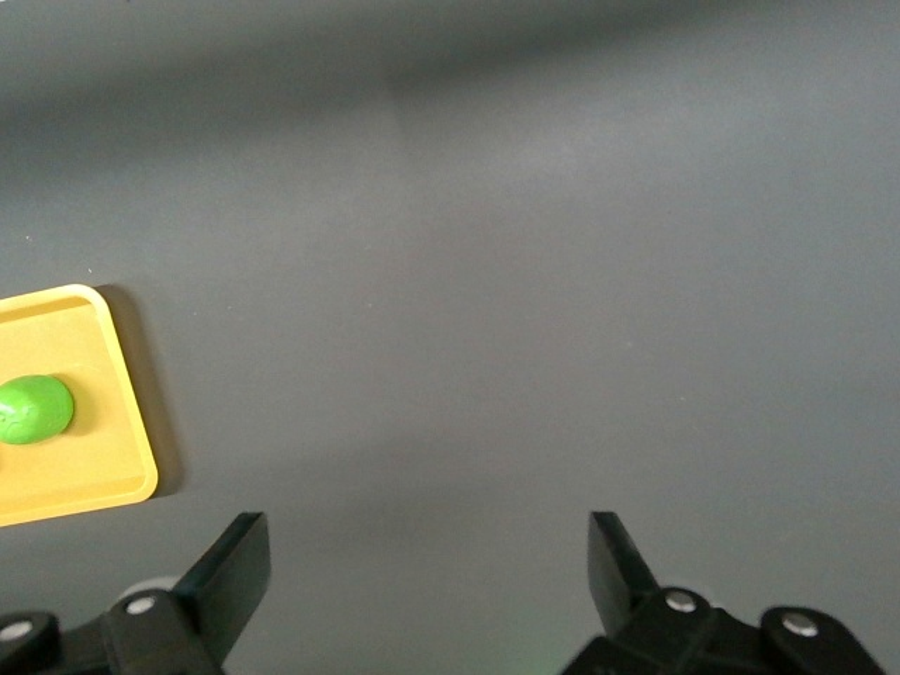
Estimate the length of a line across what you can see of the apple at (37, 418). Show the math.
Physical size ~ 7.4 cm
Edge pixels: (37, 376), (37, 442)
Size in the image = 442 - 376 = 66 px
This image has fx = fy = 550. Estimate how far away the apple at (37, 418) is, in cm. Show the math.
Distance from the camera = focal length * physical size / size in the image = 550 * 7.4 / 66 = 61.7 cm
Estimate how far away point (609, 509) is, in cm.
62.7
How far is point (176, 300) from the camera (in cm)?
62.1
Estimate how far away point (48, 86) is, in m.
0.59
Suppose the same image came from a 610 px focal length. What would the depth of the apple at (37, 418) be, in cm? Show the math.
Distance from the camera = focal length * physical size / size in the image = 610 * 7.4 / 66 = 68.4 cm
